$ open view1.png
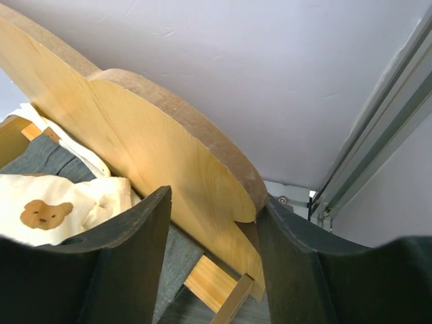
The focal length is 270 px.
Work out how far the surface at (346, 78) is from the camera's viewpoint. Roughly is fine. 204 mm
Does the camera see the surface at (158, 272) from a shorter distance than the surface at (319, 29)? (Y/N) Y
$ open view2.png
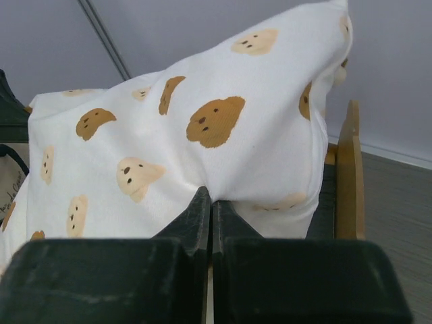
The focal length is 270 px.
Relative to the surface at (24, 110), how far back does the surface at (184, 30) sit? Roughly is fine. 356 mm
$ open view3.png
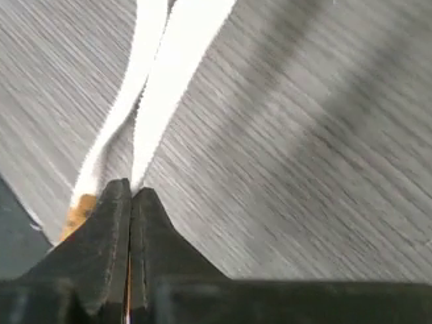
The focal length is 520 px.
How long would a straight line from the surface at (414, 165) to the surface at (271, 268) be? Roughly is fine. 58 mm
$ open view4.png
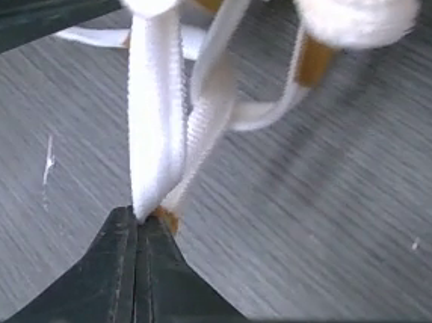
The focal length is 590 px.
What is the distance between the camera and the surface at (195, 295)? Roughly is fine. 93 mm
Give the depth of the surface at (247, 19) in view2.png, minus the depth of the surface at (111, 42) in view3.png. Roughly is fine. 378 mm
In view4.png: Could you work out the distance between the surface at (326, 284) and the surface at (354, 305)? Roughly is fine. 11 mm
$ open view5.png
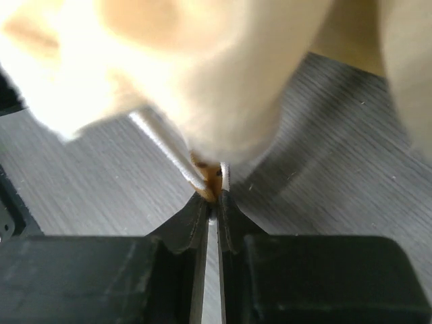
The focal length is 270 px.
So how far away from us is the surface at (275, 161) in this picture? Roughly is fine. 139 mm
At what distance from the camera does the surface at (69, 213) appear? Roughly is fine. 219 mm
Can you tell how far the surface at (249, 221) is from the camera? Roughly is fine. 95 mm
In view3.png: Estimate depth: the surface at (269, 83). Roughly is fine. 179 mm
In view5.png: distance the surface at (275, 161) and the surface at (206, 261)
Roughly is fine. 75 mm
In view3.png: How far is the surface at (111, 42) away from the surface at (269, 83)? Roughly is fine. 70 mm
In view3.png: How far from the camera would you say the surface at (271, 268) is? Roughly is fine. 187 mm
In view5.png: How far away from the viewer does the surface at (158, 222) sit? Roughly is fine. 177 mm
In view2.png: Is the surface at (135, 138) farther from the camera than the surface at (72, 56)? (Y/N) N
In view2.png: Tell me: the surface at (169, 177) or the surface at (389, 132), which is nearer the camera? the surface at (169, 177)
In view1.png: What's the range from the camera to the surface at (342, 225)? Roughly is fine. 307 mm
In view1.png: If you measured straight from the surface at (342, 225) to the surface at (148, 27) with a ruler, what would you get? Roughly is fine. 288 mm
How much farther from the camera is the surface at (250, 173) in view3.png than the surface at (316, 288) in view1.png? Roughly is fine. 126 mm
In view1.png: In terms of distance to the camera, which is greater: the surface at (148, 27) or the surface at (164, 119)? the surface at (148, 27)
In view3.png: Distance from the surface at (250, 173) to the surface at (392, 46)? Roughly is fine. 61 mm
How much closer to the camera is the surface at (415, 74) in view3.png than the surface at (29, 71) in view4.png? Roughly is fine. 136 mm
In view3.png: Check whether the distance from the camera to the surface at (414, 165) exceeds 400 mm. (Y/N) N
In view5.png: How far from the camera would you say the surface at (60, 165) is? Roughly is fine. 220 mm
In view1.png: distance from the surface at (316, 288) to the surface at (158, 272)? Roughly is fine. 81 mm
